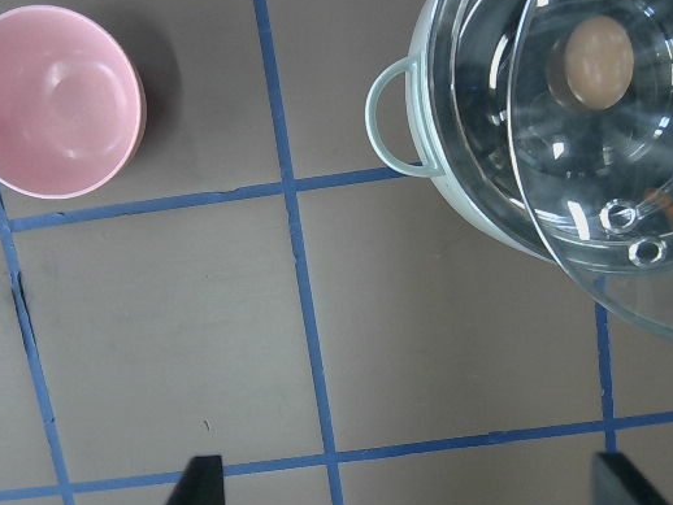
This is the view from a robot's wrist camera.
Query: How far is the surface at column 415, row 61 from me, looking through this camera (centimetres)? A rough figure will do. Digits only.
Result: 34
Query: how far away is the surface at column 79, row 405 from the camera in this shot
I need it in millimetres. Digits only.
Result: 527
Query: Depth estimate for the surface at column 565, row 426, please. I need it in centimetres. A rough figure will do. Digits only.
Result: 50
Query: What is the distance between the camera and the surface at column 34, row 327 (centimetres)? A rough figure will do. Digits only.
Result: 52
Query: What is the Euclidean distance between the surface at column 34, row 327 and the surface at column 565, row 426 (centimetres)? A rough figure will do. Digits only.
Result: 46
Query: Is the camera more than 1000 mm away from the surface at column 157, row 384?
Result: no
